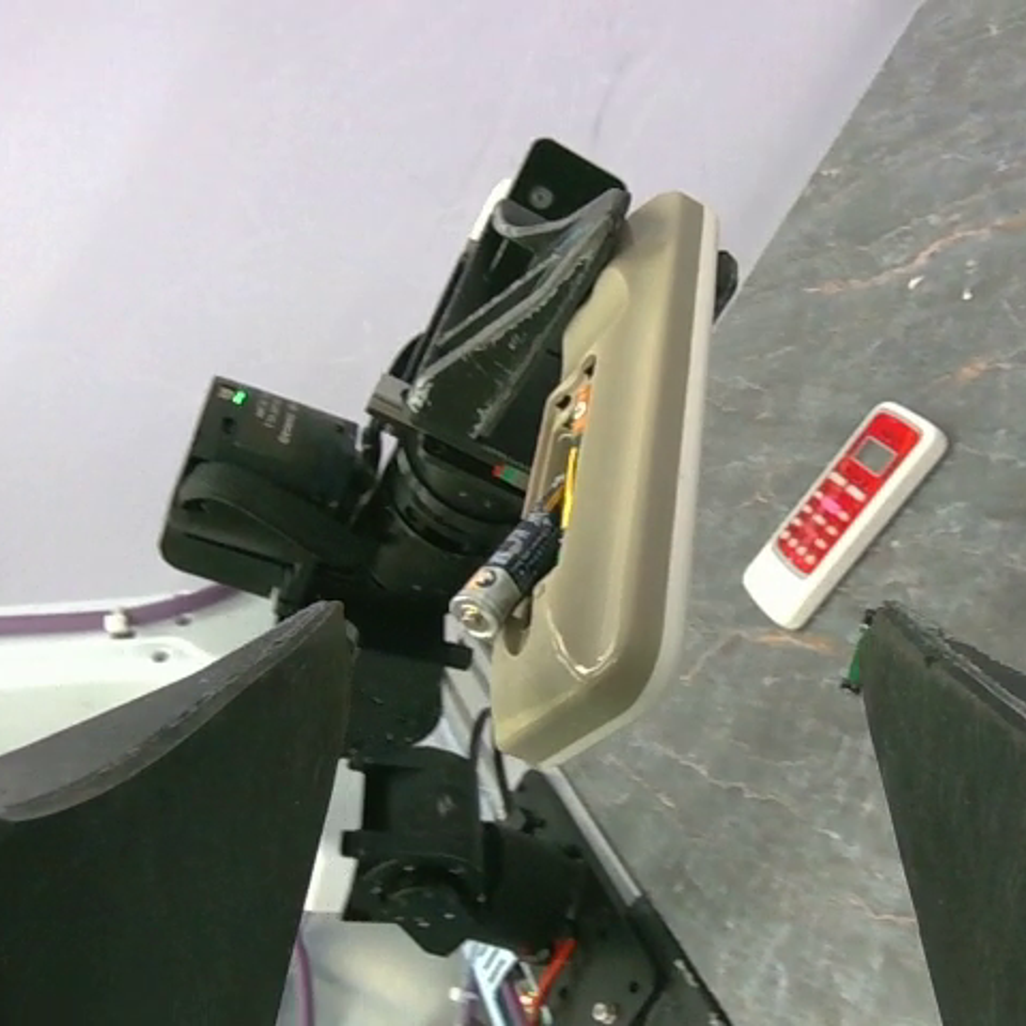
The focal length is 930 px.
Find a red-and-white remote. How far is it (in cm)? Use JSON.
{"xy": [894, 449], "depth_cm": 48.6}
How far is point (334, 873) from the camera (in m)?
0.435
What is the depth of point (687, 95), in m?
0.744
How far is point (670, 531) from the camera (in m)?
0.159
